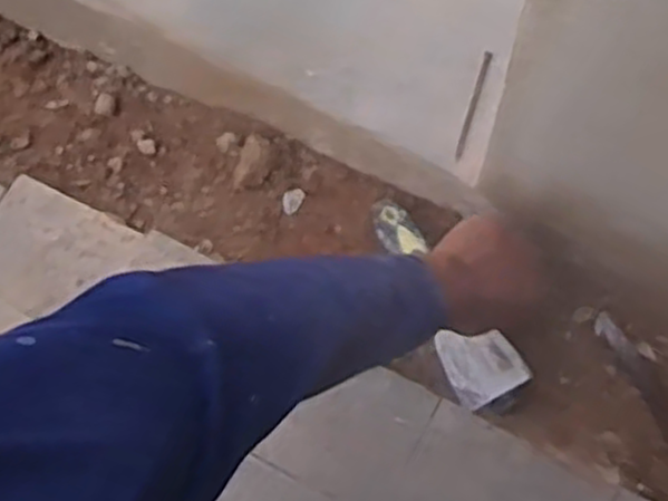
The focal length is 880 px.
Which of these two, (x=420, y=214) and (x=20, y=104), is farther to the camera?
(x=20, y=104)

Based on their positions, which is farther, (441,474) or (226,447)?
(441,474)

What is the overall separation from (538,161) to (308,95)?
227 mm

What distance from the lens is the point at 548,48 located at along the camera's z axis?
0.48 meters

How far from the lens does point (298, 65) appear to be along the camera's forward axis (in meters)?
0.75

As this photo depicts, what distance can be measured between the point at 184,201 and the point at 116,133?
11.4 cm

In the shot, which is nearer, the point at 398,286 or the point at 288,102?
the point at 398,286

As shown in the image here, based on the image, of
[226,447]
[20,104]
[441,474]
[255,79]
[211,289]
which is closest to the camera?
[226,447]

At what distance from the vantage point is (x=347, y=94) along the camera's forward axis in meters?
0.73

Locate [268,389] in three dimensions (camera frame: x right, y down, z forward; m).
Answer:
(-0.029, 0.061, 0.386)

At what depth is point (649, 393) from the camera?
2.269 ft

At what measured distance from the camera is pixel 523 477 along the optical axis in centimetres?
66.9

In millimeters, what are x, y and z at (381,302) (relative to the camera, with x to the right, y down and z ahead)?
(26, 29, 479)

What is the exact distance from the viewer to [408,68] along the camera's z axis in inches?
28.45

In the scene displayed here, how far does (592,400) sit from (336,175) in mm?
302

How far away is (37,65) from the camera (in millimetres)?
925

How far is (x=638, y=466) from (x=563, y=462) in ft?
0.20

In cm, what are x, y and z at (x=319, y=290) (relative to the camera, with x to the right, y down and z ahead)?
(-0.7, 2.0, 43.0)

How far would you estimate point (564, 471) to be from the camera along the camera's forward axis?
0.67 metres

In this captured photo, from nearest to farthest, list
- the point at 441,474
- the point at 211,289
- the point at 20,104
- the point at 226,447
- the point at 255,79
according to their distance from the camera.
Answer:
1. the point at 226,447
2. the point at 211,289
3. the point at 441,474
4. the point at 255,79
5. the point at 20,104

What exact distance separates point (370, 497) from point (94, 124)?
0.46m

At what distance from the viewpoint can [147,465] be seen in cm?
29.3

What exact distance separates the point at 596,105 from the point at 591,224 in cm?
13.6
